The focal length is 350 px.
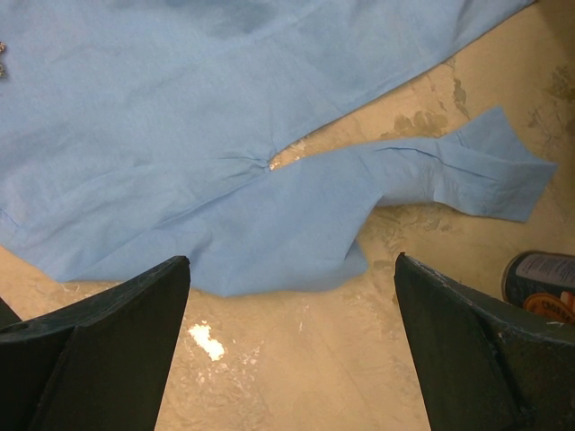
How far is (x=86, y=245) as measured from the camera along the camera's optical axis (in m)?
0.290

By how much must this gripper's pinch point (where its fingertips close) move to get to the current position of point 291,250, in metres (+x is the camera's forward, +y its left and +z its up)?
(0.132, 0.001, -0.005)

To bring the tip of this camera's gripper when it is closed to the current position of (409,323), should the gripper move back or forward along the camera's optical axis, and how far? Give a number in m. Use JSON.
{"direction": "back", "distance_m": 0.018}

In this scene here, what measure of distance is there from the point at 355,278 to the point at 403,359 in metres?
0.098

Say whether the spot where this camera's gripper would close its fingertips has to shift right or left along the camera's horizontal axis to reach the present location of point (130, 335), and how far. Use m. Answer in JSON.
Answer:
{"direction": "left", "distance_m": 0.043}

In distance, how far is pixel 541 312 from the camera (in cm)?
32.5

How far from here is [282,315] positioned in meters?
0.326

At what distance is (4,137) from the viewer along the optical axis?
0.276m

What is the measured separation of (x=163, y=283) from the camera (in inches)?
4.71

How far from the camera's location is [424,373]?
116mm

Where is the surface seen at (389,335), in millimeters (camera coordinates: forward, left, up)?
(347, -93, -113)

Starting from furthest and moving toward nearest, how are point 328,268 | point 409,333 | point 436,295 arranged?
point 328,268 > point 409,333 > point 436,295

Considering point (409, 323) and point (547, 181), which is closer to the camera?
point (409, 323)

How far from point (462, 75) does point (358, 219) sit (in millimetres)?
211

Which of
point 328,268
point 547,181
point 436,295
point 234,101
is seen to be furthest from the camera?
point 547,181

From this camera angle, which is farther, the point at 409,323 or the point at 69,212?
the point at 69,212

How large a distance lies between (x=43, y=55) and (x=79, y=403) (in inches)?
12.24

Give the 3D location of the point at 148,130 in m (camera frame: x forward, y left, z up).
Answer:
(0.296, 0.123, 0.076)

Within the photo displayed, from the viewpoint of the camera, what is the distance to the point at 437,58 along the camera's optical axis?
34.6 cm

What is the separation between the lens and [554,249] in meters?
0.383

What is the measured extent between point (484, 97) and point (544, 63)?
0.084 m

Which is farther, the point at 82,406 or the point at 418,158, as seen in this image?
the point at 418,158

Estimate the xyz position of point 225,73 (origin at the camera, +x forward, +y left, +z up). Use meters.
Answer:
(0.307, 0.060, 0.129)

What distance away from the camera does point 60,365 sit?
0.068 m

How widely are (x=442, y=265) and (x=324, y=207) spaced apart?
156 millimetres

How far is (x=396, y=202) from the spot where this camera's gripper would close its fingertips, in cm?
16.9

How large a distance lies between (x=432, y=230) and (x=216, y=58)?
0.260 m
